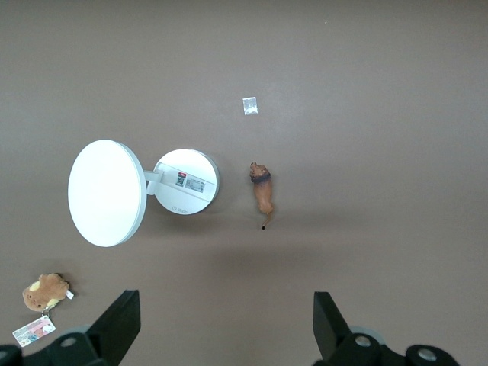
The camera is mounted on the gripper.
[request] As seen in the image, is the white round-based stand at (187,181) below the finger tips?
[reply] no
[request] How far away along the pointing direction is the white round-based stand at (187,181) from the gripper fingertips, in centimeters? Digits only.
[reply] 37
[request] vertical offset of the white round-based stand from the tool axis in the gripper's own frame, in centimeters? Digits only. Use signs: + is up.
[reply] +4
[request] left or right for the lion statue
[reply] right
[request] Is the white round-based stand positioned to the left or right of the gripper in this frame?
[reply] left
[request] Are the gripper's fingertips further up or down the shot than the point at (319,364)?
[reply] up
